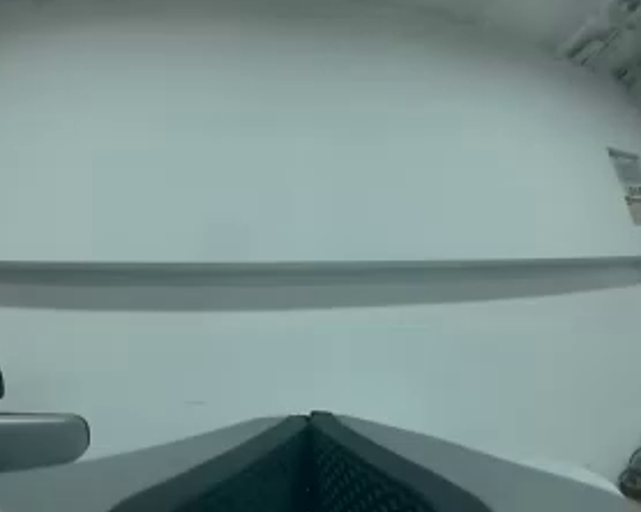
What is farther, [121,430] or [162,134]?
[162,134]

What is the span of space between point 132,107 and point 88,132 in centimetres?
21.3

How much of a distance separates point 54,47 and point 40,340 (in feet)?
4.618

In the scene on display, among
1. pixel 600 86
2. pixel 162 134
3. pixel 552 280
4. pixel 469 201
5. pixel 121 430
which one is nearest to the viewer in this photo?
pixel 121 430

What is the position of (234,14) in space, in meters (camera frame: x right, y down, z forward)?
(-0.445, -1.250, 1.561)

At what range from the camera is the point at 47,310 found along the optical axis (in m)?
1.159

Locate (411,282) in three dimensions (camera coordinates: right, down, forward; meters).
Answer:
(0.398, 0.116, 1.491)

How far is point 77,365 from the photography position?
1.124 meters

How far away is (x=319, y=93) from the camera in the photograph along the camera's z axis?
149.7 cm

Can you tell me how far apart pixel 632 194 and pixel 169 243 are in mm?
2679

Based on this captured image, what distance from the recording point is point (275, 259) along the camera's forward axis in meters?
1.237

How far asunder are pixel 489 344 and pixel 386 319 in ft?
1.699

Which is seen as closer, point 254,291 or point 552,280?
point 254,291

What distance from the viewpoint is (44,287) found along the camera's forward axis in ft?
3.882

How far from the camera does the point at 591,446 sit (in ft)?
4.597

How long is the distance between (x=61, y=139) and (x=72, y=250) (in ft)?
1.664

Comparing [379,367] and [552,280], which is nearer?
[379,367]

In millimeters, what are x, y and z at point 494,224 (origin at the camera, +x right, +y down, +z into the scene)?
(786, -140, 1475)

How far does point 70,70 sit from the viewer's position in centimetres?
129.9

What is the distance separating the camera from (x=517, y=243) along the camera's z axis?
147.3 centimetres

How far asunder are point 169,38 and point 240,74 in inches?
17.41

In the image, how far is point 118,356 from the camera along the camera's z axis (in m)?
1.172

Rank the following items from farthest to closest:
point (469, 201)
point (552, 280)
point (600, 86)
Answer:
point (600, 86) → point (552, 280) → point (469, 201)
